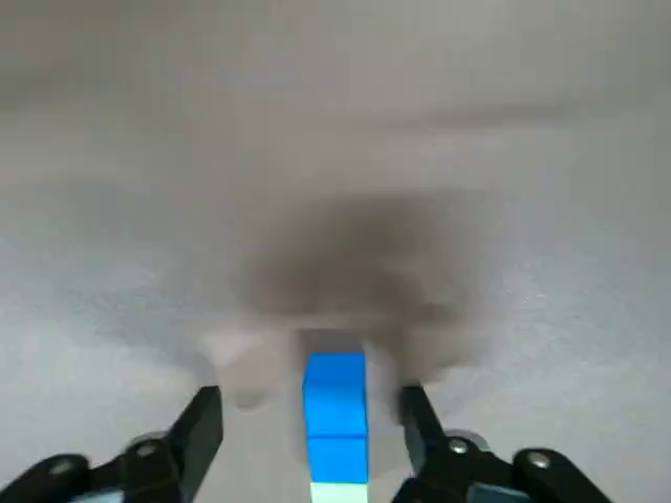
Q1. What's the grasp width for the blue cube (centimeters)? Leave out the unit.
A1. 1.8

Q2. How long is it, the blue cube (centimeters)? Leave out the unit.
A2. 2.7

